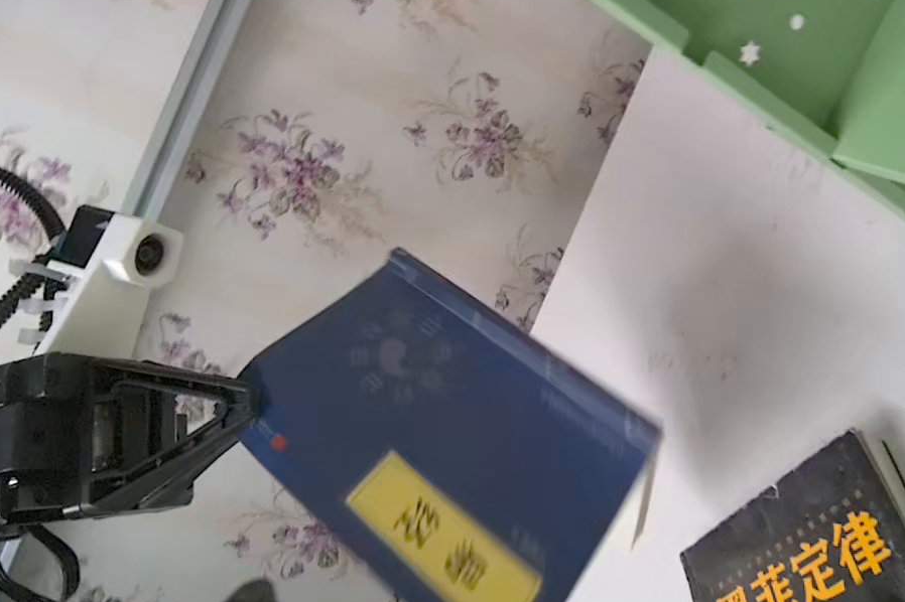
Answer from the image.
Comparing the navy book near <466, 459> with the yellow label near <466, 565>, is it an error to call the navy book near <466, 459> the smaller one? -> yes
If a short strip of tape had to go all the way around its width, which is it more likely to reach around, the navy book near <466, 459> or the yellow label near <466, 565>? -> the yellow label
